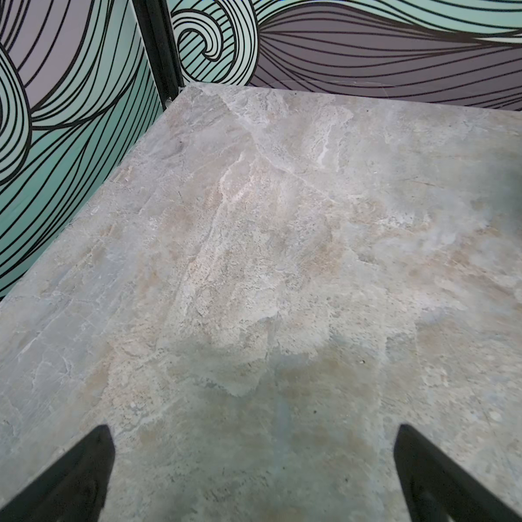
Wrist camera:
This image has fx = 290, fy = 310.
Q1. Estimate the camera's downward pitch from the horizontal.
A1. 53°.

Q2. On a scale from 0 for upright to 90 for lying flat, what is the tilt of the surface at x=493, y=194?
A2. 90°.

